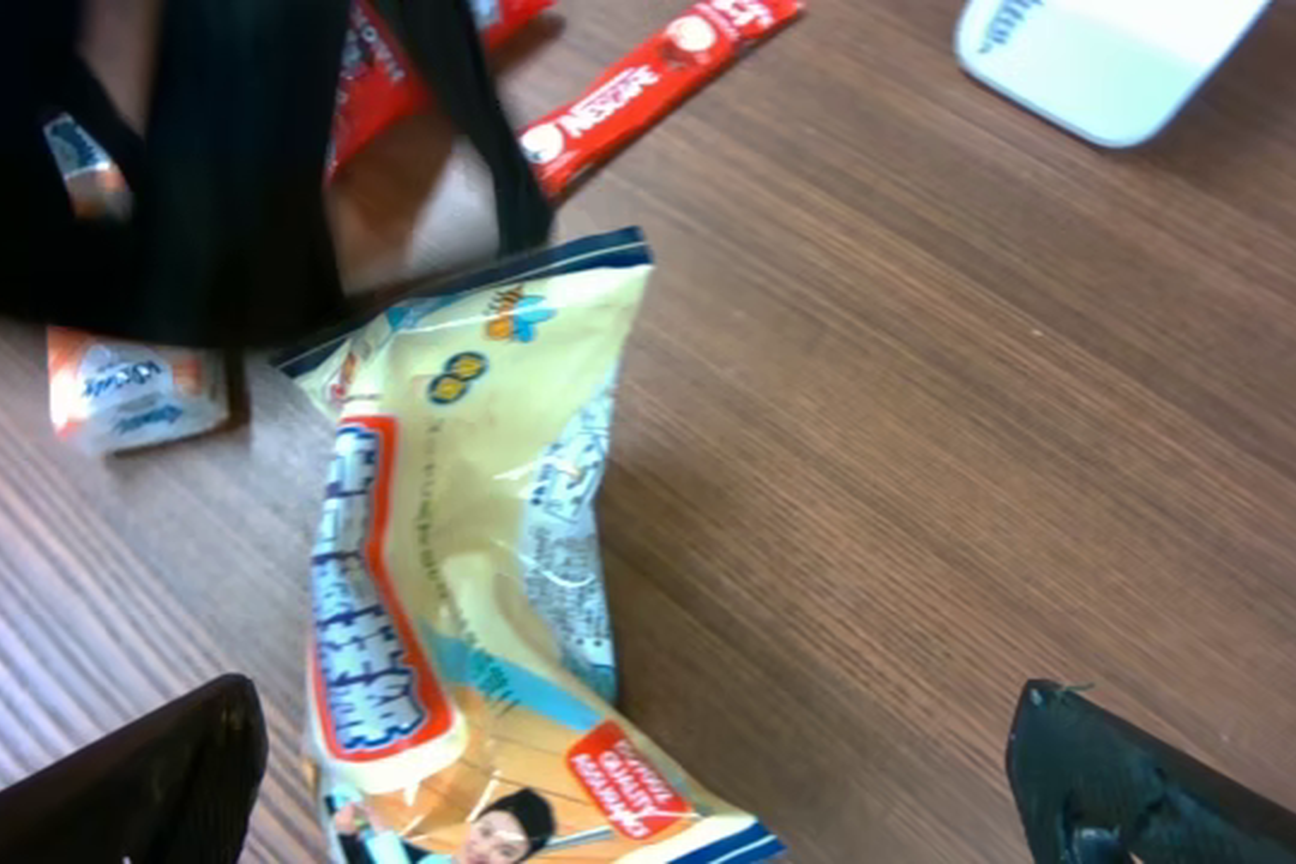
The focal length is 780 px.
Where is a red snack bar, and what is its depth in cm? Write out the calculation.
Position in the image: (687, 51)
Opposite edges: (636, 48), (679, 103)
Size in pixels = sqrt((679 - 636)^2 + (103 - 48)^2) = 70 px
True size: about 3.0 cm
Depth = focal length * true size / size in pixels = 780 * 3.0 / 70 = 33.4 cm
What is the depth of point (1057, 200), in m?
0.31
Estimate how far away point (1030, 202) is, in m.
0.31
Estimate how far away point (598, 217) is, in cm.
31.6
